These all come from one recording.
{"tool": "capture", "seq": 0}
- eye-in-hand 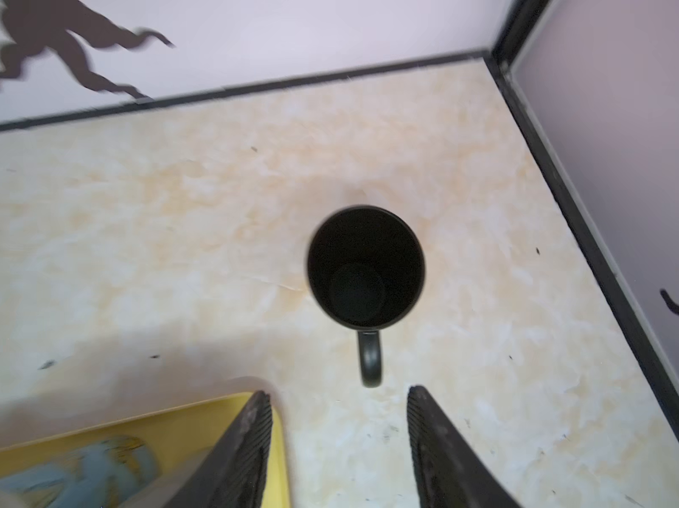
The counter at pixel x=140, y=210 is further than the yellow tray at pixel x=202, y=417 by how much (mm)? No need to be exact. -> 69 millimeters
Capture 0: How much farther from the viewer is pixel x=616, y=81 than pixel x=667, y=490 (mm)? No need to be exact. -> 63 millimeters
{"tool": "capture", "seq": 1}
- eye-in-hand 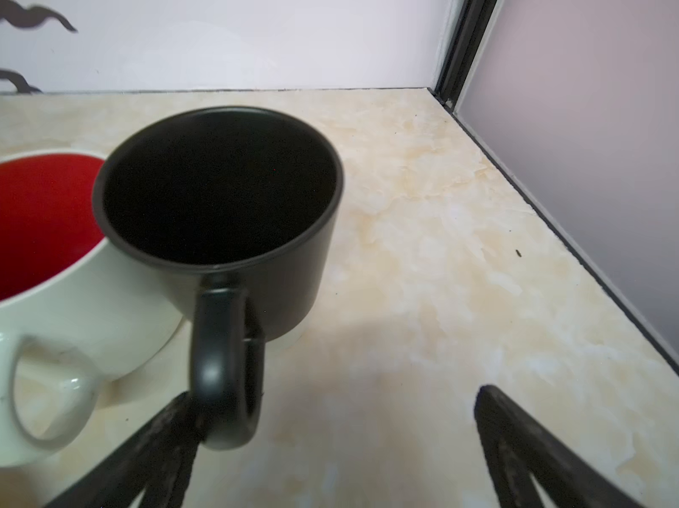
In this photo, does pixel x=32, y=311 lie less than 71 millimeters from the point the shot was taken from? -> No
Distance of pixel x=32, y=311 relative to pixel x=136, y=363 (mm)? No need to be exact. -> 67 millimeters
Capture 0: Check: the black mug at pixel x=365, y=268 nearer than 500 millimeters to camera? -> Yes
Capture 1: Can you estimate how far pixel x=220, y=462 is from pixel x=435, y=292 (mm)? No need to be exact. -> 156 millimeters
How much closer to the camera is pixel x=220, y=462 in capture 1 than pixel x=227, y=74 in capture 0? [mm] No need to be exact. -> 265 millimeters
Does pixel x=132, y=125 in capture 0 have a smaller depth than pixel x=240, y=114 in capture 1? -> No
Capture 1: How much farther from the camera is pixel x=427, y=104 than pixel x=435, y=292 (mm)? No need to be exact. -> 175 millimeters
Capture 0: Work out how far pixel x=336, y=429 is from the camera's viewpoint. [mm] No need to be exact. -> 266 millimeters
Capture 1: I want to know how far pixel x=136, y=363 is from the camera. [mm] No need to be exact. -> 154 millimeters
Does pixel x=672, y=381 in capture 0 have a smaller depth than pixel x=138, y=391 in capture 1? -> No
